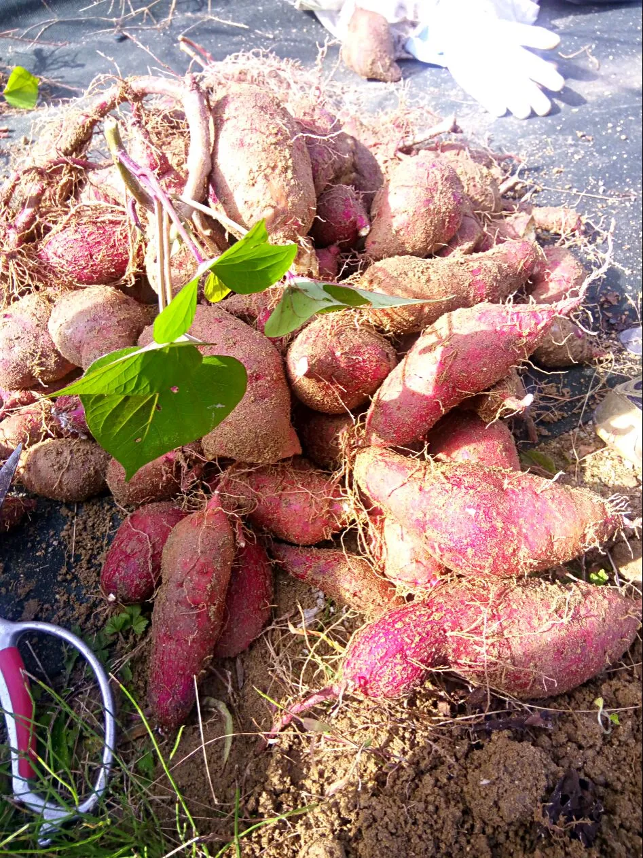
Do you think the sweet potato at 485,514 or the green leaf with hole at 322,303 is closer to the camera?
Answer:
the green leaf with hole
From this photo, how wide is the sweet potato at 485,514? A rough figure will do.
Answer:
~0.09 m
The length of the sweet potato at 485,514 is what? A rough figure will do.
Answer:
~0.20 m
